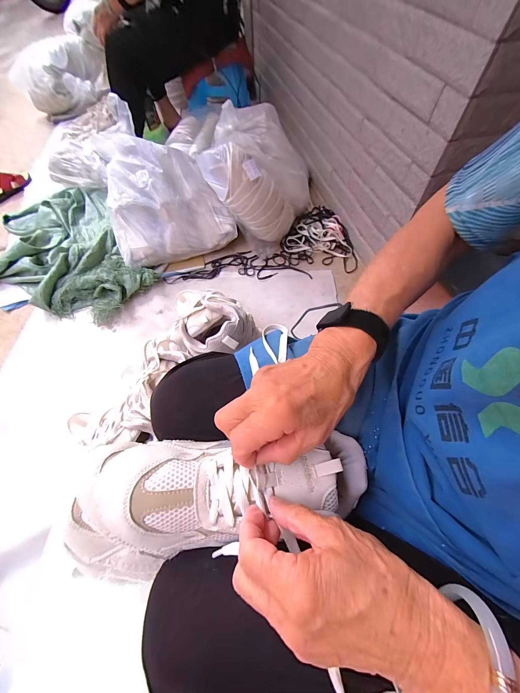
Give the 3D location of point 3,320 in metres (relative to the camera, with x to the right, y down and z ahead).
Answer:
(-0.909, -0.093, 0.956)

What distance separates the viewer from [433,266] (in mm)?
255

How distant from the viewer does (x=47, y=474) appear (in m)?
0.668

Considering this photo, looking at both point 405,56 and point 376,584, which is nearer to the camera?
point 376,584

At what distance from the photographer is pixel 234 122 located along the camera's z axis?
2.921ft

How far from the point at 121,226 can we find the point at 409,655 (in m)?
1.092

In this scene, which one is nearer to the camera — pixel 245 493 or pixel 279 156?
pixel 245 493

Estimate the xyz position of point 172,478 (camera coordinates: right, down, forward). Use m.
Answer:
(-0.073, 0.110, 0.224)

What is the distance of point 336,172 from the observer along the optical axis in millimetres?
958

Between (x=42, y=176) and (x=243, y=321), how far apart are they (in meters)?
1.640

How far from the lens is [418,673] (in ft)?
0.454

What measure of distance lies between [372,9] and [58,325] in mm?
1219

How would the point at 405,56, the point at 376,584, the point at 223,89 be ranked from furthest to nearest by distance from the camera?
the point at 223,89 > the point at 405,56 > the point at 376,584

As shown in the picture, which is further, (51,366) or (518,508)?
(51,366)

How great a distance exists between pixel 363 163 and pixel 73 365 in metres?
1.070

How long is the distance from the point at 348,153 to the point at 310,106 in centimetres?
39.4

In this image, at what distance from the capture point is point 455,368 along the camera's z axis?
8.10 inches

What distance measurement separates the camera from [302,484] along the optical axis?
228 millimetres

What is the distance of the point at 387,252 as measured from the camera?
267 mm

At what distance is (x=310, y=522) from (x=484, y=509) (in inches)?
5.33

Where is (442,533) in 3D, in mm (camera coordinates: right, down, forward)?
(157, 161, 231)

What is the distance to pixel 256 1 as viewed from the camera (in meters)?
1.427

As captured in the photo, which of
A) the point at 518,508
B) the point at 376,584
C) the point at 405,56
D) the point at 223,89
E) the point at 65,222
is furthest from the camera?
the point at 223,89
